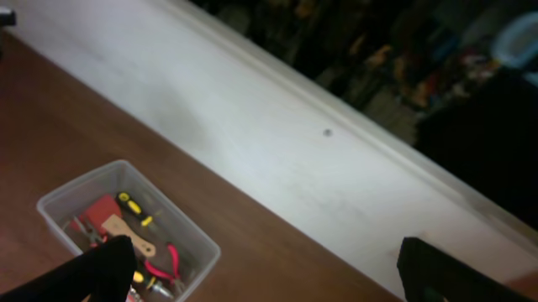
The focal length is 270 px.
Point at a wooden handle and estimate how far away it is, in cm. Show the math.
Position in the image: (116, 226)
Edges: (107, 220), (154, 255)
Apparent size = √((154 - 107)² + (255 - 220)²) = 59 px
True size ≈ 12.9 cm
Distance = focal length × true size / apparent size = 270 × 12.9 / 59 = 59.0 cm
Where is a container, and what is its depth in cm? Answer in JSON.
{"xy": [116, 177], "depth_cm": 63.4}
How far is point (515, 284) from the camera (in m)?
0.65
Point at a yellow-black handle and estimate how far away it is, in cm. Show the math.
Position in the image: (129, 205)
Edges: (118, 193), (149, 224)
Apparent size = √((149 - 118)² + (224 - 193)²) = 44 px
True size ≈ 10.3 cm
Distance = focal length × true size / apparent size = 270 × 10.3 / 44 = 63.2 cm
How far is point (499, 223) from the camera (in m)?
0.59
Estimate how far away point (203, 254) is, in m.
0.61
